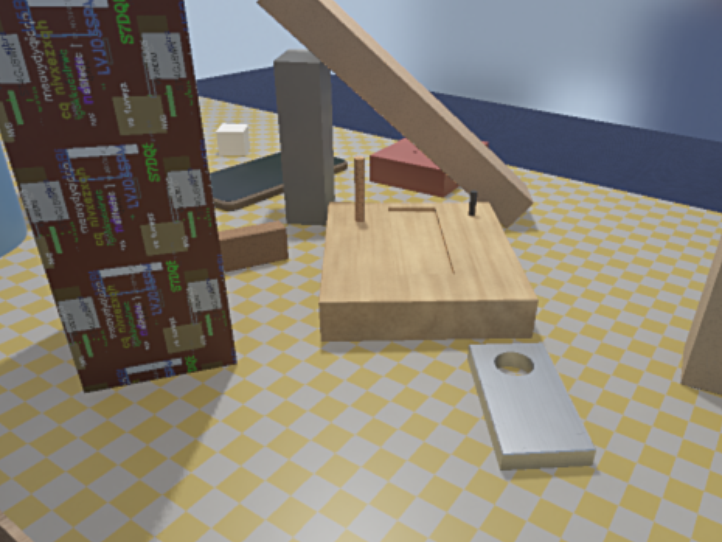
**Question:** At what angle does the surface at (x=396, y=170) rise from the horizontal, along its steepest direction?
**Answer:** Approximately 89 deg

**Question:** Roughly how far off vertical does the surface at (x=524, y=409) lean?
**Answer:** Approximately 90 deg

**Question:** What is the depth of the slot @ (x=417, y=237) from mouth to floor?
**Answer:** Approximately 0.003 metres

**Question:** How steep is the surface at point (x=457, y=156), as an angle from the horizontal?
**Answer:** Approximately 90 deg

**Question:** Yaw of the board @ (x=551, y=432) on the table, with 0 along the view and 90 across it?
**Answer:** Approximately 1 deg

